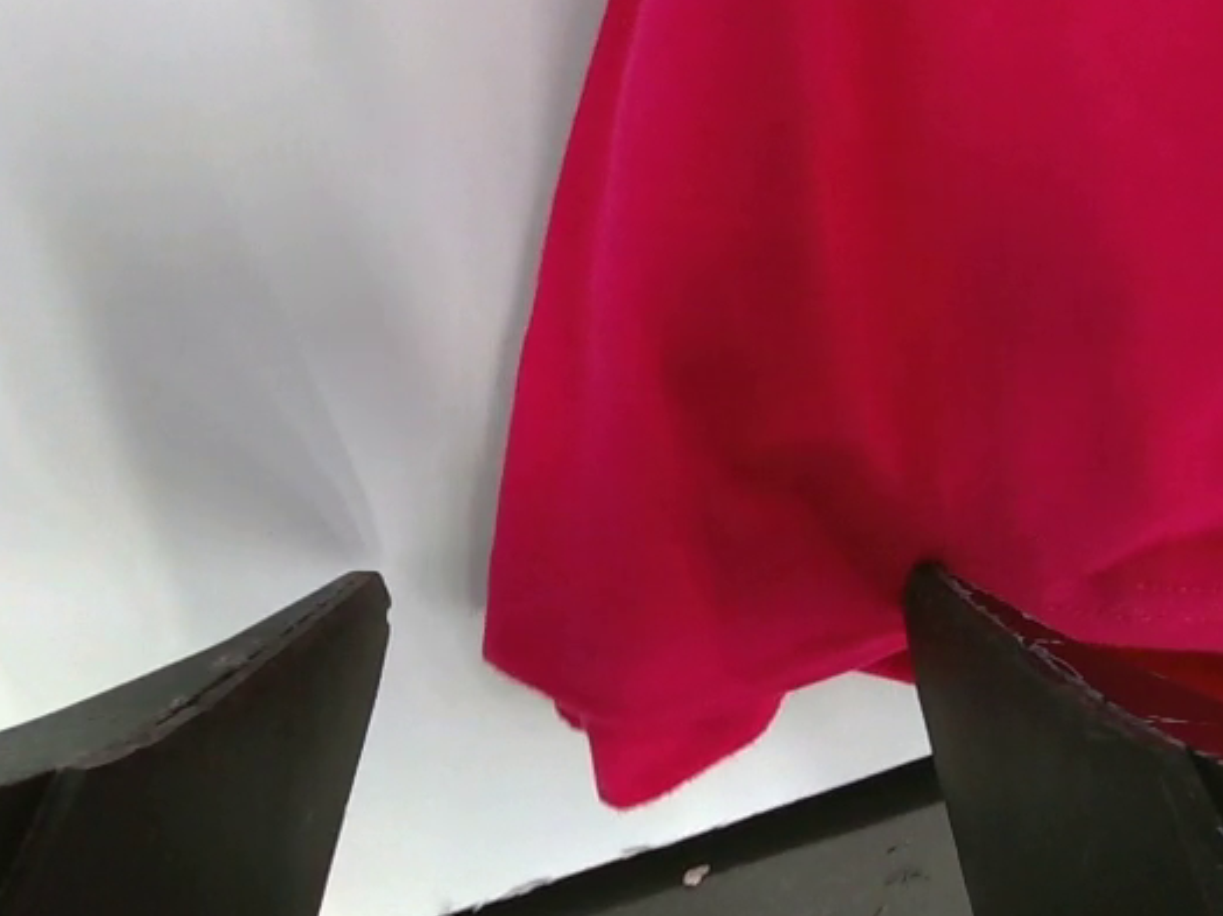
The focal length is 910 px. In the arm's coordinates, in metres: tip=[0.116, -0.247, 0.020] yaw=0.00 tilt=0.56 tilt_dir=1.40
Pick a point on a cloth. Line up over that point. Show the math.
Cloth: at (967, 241)
Going straight down, the gripper lands at: (641, 591)
Error right in the image ≈ 0.045 m
Error up in the image ≈ 0.056 m
Image right, in the arm's axes = (cos(yaw), sin(yaw)) = (cos(0.00), sin(0.00)) = (1.000, 0.000)
Image up, in the arm's axes = (-sin(yaw), cos(yaw)) = (0.000, 1.000)
Move = error right × image right + error up × image up = 0.045 × (1.000, 0.000) + 0.056 × (0.000, 1.000) = (0.045, 0.056) m
Goal = tip + move = (0.116, -0.247) + (0.045, 0.056) = (0.161, -0.191) m
Length of the move = √(0.045² + 0.056²) = 0.072 m
Already lined up (within 0.02 m)? 0.072 ≥ 0.02, so no
